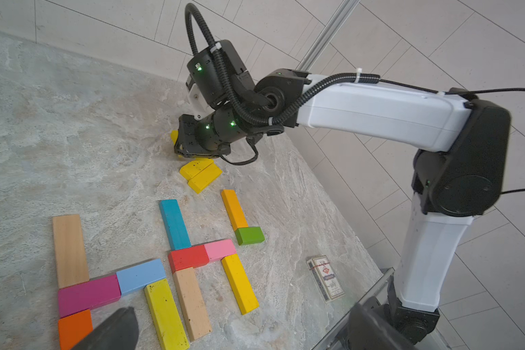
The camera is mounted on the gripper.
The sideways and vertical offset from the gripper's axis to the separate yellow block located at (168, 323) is 9.7 cm left and 19.2 cm down.
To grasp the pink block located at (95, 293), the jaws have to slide left.
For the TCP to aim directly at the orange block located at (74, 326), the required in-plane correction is 18.0 cm left and 14.6 cm down.
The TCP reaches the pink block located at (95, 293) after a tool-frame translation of 17.5 cm left, 14.0 cm down and 12.4 cm forward.
